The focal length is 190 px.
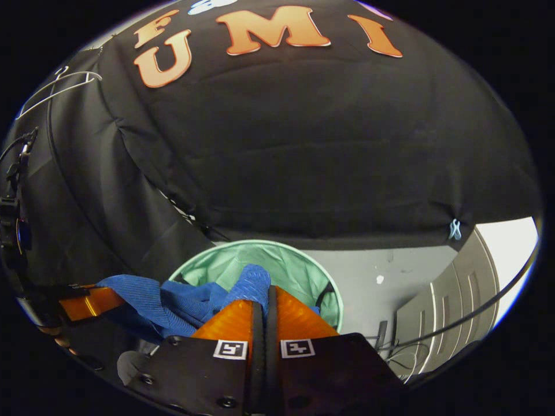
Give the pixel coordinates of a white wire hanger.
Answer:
[58, 86]

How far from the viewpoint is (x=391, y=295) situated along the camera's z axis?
755 mm

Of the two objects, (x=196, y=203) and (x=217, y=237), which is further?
(x=217, y=237)

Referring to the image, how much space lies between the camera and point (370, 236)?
0.935 metres

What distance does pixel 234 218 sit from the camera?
3.282 feet

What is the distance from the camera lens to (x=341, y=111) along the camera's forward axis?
0.552 m

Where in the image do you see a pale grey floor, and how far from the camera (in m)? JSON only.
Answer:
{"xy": [382, 271], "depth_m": 0.880}

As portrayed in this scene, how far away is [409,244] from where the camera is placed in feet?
2.926

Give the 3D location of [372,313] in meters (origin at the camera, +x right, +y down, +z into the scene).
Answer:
(0.521, 0.625, 0.732)

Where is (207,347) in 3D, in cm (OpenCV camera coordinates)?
(-3.1, 7.5, 5.8)

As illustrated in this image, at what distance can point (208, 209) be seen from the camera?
3.252 ft

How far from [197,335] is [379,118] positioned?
78.4 centimetres

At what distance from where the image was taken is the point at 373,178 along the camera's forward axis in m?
0.704

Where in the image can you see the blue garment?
(180, 300)

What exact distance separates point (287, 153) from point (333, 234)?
1.870 ft

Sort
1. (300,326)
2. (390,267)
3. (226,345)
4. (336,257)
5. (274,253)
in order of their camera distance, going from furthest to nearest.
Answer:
(336,257) → (390,267) → (274,253) → (300,326) → (226,345)

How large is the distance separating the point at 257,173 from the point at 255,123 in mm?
250

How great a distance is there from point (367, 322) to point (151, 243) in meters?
1.234

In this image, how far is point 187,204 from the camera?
0.976 meters

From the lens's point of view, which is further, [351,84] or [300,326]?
[351,84]
